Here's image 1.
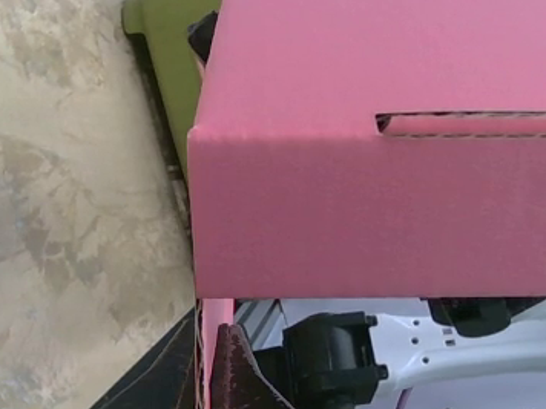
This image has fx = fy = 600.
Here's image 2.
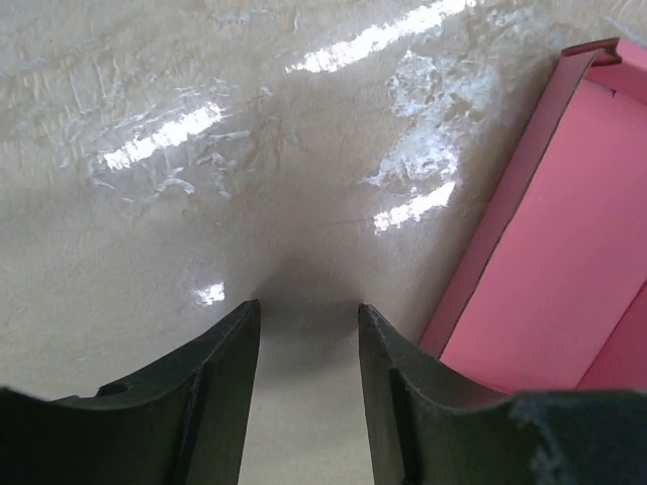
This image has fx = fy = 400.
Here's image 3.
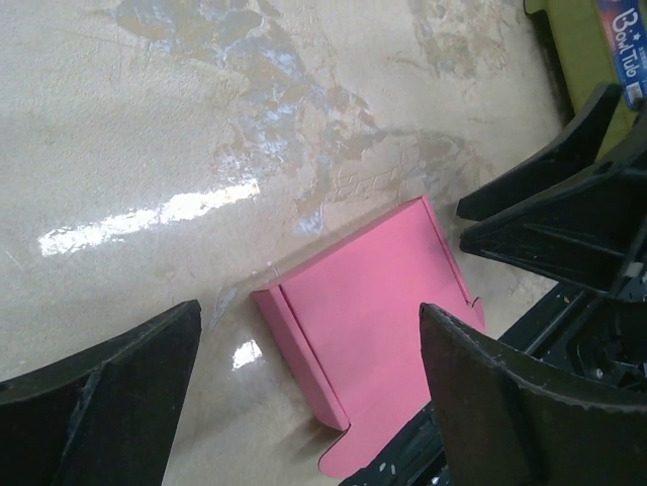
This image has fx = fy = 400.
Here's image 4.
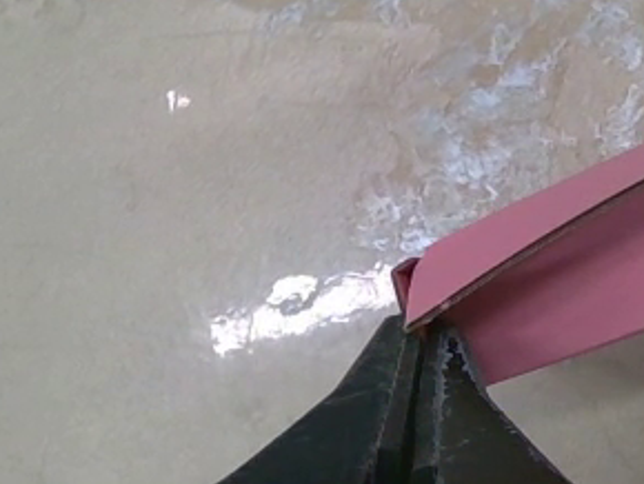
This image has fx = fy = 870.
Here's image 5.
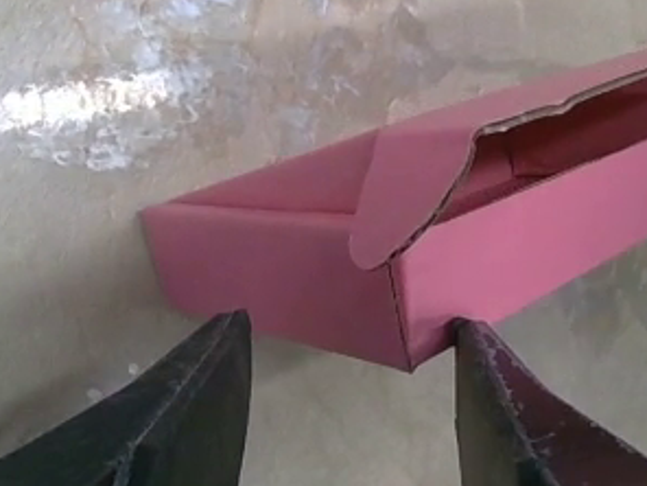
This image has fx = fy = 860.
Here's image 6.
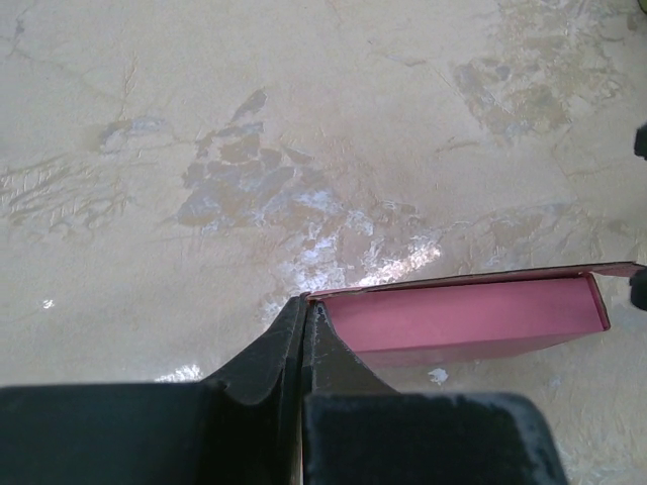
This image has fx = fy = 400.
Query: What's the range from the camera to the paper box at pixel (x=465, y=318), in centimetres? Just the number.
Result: 16.0
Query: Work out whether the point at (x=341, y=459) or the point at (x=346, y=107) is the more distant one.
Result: point at (x=346, y=107)
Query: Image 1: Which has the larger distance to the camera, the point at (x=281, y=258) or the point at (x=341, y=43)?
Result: point at (x=341, y=43)
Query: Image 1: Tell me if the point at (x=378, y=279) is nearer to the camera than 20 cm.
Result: Yes
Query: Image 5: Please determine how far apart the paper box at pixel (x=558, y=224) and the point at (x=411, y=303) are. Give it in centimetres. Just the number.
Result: 4.1
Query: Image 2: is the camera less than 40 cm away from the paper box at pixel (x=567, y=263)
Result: Yes
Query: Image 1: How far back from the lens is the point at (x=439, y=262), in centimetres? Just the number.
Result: 9.1
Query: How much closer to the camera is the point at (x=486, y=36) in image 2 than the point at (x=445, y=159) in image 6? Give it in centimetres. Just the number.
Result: 15.6
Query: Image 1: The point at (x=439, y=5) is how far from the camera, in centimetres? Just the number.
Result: 12.7
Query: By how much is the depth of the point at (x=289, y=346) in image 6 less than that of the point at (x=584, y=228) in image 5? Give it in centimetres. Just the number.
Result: 6.8
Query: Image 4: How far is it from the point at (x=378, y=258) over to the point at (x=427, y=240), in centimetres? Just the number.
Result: 1.5
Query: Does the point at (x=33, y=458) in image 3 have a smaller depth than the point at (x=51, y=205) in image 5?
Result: Yes
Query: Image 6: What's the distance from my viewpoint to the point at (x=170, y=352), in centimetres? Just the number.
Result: 22.3
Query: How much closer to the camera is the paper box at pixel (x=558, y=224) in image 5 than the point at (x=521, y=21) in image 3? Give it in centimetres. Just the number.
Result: 26.6
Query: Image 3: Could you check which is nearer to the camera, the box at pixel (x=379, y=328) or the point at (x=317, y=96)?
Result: box at pixel (x=379, y=328)
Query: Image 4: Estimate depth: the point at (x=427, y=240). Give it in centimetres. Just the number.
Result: 23.5
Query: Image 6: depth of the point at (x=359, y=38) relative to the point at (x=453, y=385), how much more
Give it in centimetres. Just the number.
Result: 8.6
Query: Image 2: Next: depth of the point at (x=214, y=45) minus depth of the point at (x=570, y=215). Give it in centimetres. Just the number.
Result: -2.6
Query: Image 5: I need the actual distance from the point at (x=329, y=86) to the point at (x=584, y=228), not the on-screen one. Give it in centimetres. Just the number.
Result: 9.1
